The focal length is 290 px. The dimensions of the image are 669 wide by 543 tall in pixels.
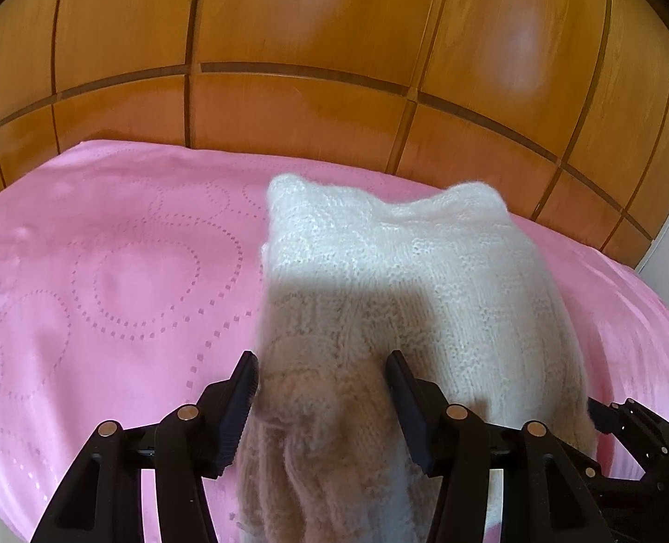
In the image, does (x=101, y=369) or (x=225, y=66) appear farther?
(x=225, y=66)

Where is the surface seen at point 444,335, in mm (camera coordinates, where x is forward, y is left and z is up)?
(141, -58, -33)

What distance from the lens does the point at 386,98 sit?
1.379ft

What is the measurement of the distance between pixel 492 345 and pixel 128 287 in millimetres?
276

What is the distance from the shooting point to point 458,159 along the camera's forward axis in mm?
496

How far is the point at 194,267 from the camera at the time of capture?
238mm

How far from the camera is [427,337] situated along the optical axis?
0.457 feet

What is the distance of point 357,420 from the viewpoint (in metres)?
0.10

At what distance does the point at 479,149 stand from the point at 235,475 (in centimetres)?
60.7

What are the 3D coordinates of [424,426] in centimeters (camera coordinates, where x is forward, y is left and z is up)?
(7.5, -2.8, -4.7)

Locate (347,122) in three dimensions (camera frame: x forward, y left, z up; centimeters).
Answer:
(45.1, -2.6, 26.0)

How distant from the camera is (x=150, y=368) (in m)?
0.16

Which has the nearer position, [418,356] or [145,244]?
[418,356]

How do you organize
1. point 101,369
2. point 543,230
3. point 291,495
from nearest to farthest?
point 291,495, point 101,369, point 543,230

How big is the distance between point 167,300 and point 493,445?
0.23 metres

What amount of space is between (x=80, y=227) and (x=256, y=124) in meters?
0.33

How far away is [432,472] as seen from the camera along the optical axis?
0.209 ft

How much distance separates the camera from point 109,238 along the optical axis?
0.783 ft

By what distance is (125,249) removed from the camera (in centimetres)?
23.3

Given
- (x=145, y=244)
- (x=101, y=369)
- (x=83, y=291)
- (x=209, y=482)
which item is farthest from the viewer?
(x=145, y=244)

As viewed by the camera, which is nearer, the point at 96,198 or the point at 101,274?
the point at 101,274

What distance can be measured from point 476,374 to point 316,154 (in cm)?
46.1

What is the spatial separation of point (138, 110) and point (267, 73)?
0.26 m
